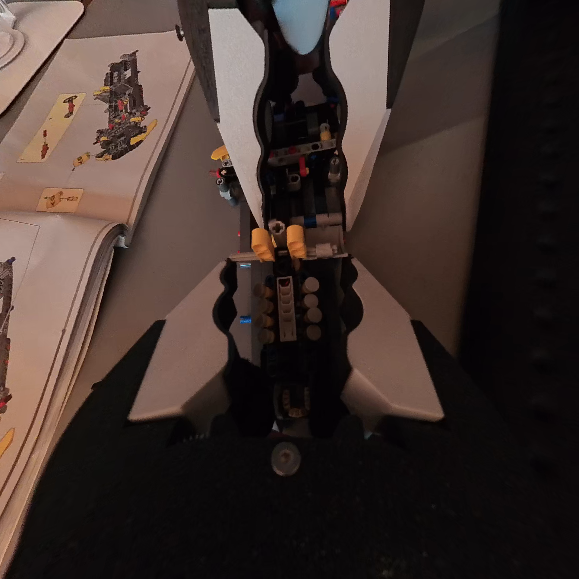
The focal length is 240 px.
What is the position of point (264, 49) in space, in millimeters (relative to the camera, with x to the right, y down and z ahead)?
(-11, -106, 107)

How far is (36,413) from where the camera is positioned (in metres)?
0.160

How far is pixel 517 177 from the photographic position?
15.1 centimetres

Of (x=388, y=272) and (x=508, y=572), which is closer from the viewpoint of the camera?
(x=508, y=572)

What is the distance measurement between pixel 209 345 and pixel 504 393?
138 mm

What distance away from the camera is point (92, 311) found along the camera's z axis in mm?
175

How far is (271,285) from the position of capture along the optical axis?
129mm

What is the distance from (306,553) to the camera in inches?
1.52

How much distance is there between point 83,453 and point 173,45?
0.387 metres

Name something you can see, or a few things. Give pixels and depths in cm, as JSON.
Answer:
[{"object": "open instruction booklet", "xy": [94, 125], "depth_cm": 24.6}]

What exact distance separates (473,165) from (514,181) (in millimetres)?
37

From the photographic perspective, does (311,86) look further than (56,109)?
No

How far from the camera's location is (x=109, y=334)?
0.573 feet

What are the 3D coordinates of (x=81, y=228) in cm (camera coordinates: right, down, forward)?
(-15.9, -4.7, 18.5)

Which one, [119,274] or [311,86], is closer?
[119,274]

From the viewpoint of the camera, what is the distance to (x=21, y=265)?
0.614 ft

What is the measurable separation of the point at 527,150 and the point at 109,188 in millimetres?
315

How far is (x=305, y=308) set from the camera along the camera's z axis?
0.404 ft
